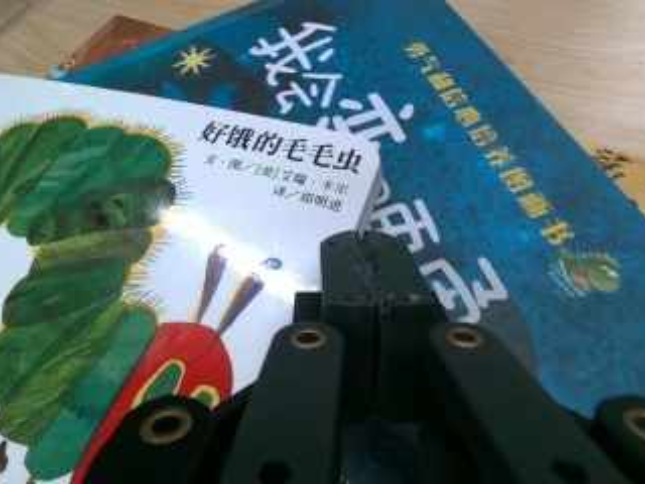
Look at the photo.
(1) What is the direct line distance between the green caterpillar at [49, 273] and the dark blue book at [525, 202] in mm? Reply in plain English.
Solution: 125 mm or so.
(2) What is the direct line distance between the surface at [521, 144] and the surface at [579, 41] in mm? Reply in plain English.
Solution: 95 mm or so.
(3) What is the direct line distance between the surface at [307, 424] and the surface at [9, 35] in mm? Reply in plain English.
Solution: 334 mm or so.
